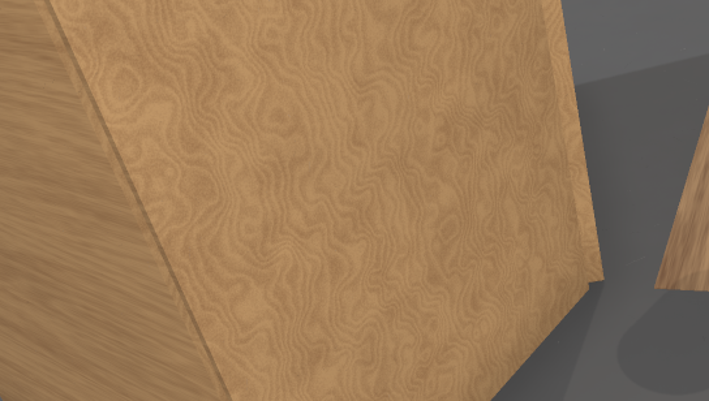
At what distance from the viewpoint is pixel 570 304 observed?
620mm

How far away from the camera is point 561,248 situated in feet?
1.964

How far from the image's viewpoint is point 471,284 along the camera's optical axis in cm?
53.2

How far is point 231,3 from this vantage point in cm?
38.0

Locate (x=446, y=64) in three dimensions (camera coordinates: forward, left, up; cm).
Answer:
(48.4, -4.8, 7.1)

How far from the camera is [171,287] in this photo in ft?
1.264

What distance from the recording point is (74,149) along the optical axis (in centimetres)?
37.0

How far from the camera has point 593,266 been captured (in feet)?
2.067

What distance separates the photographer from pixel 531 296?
1.908ft

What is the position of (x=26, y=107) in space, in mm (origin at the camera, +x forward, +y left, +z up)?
(379, 130, 37)

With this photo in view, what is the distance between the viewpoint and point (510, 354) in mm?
575

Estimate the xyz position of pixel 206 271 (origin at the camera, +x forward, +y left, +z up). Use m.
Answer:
(0.392, 0.062, -0.030)
